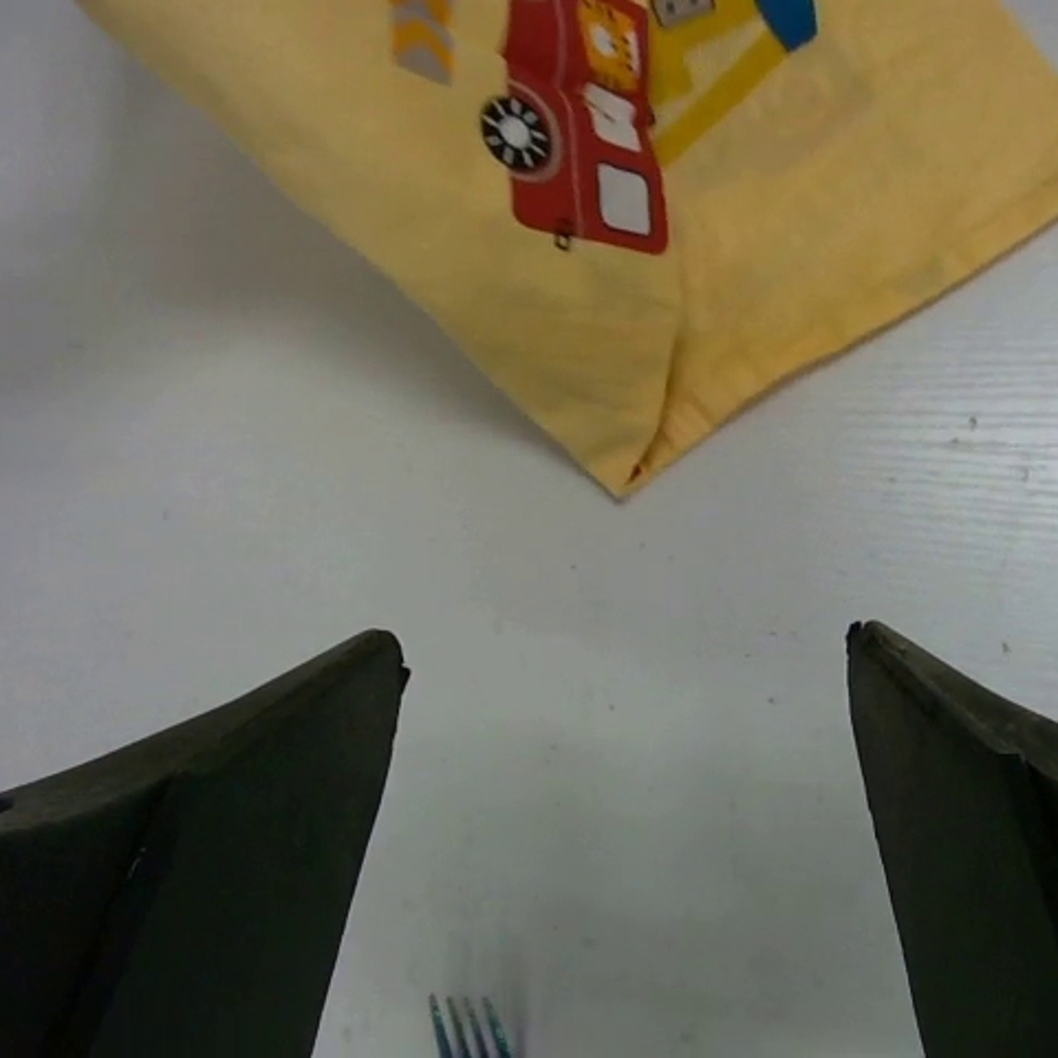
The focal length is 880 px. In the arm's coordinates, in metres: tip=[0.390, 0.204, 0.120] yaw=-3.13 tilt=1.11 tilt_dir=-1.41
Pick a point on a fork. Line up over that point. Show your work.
Fork: at (459, 1008)
Spot straight below the gripper: (735, 674)
Offset right in the image ~ -0.083 m
Offset up in the image ~ -0.090 m
Image right, in the arm's axes = (cos(yaw), sin(yaw)) = (cos(-3.13), sin(-3.13)) = (-1.000, -0.012)
Image up, in the arm's axes = (-sin(yaw), cos(yaw)) = (0.012, -1.000)
Move = offset right * image right + offset up * image up = -0.083 * (-1.000, -0.012) + (-0.090) * (0.012, -1.000) = (0.082, 0.091) m
New position = tip + move = (0.390, 0.204) + (0.082, 0.091) = (0.472, 0.295) m
Length of the move = sqrt(0.082**2 + 0.091**2) = 0.122 m
Lined up already (within 0.02 m)? 0.122 >= 0.02, so no
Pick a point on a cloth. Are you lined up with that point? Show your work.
Cloth: at (655, 203)
Spot straight below the gripper: (735, 674)
Offset right in the image ~ -0.013 m
Offset up in the image ~ 0.130 m
Image right, in the arm's axes = (cos(yaw), sin(yaw)) = (cos(-3.13), sin(-3.13)) = (-1.000, -0.012)
Image up, in the arm's axes = (-sin(yaw), cos(yaw)) = (0.012, -1.000)
Move = offset right * image right + offset up * image up = -0.013 * (-1.000, -0.012) + 0.130 * (0.012, -1.000) = (0.015, -0.130) m
New position = tip + move = (0.390, 0.204) + (0.015, -0.130) = (0.405, 0.074) m
Length of the move = sqrt(0.015**2 + (-0.130)**2) = 0.131 m
Lined up (within 0.02 m)? 0.131 >= 0.02, so no
